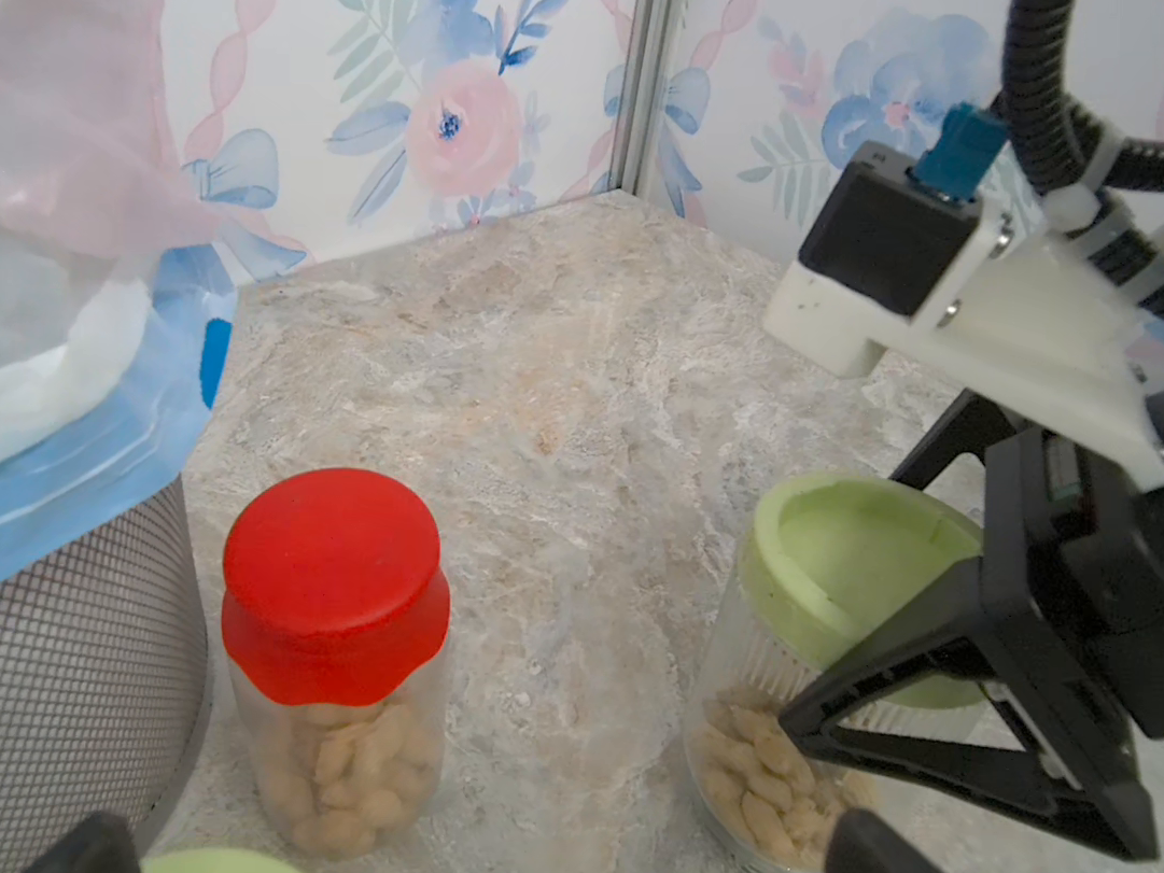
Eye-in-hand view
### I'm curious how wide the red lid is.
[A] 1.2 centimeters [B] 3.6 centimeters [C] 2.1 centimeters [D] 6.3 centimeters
[D] 6.3 centimeters

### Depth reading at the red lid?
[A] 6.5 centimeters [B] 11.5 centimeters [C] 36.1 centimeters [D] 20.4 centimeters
[D] 20.4 centimeters

